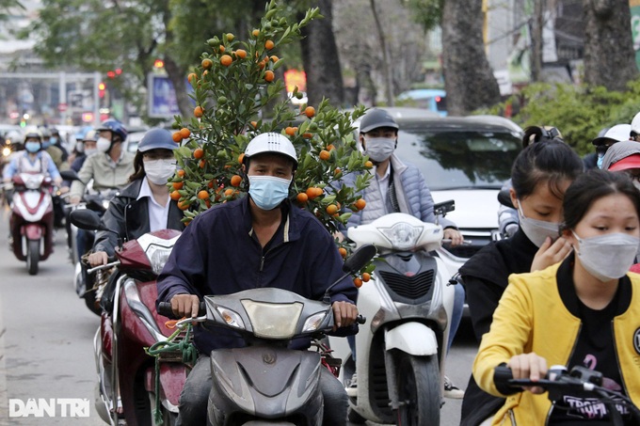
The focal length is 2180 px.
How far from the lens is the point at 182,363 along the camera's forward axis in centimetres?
962

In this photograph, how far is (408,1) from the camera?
45386mm

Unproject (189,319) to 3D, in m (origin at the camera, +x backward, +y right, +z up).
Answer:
(-8.15, -0.49, -0.40)

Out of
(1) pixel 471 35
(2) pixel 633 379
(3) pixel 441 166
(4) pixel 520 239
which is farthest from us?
(1) pixel 471 35

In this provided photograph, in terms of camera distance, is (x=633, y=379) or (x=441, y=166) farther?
(x=441, y=166)

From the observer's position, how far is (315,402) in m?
7.78

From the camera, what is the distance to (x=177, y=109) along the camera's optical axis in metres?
75.7

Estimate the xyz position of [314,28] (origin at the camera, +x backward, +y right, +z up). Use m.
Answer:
(-39.84, -0.09, 3.38)

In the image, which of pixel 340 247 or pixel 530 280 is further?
pixel 340 247

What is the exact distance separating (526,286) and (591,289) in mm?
190

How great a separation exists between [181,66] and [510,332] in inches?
1959

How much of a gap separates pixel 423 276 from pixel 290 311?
14.3ft

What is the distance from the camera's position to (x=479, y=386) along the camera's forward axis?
20.2ft

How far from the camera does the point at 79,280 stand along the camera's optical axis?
20.3 meters

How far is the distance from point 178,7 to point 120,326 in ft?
125

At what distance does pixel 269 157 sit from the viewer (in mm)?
8885

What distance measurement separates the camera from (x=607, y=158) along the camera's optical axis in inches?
421

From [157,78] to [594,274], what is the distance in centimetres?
7170

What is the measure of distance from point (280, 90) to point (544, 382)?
211 inches

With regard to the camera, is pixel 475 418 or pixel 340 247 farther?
pixel 340 247

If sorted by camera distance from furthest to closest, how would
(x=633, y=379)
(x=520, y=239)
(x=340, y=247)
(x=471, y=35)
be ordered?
(x=471, y=35) > (x=340, y=247) > (x=520, y=239) > (x=633, y=379)

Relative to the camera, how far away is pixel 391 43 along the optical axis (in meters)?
77.3

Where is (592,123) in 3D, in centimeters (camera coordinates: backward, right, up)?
(-2607, 326, 107)
